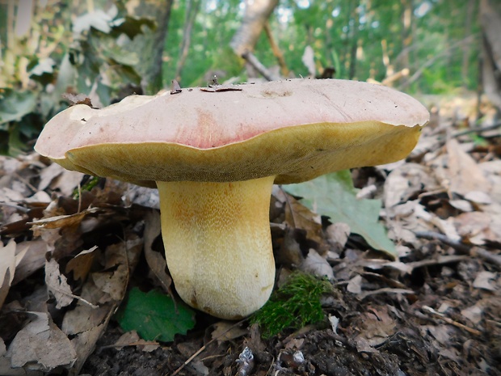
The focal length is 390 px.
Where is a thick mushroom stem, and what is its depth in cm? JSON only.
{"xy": [218, 244], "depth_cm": 13.5}
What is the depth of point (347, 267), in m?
0.172
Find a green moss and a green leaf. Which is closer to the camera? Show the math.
Green moss: pixel (293, 305), depth ≈ 14.4 cm
Green leaf: pixel (345, 207), depth ≈ 20.3 cm
Compare the depths: 14.4 < 20.3
Closer: green moss
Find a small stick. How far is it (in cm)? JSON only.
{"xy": [452, 321], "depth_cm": 14.4}
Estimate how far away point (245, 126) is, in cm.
9.6
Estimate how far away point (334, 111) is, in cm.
10.2
